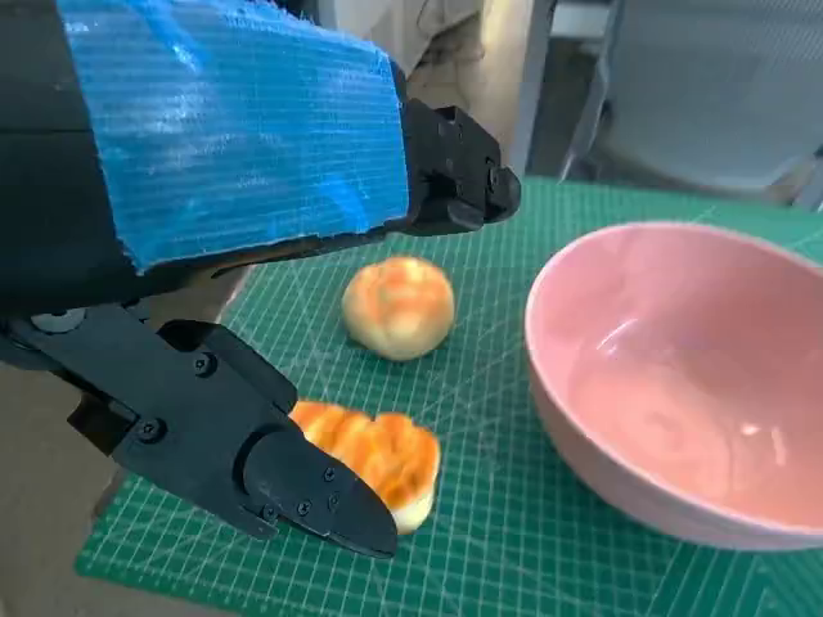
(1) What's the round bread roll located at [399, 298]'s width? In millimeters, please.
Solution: 77 millimeters.
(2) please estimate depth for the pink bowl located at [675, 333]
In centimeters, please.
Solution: 34.4 centimeters.
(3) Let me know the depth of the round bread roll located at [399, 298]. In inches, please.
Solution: 13.2 inches.
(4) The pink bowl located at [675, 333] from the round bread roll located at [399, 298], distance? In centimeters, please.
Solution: 19.1 centimeters.
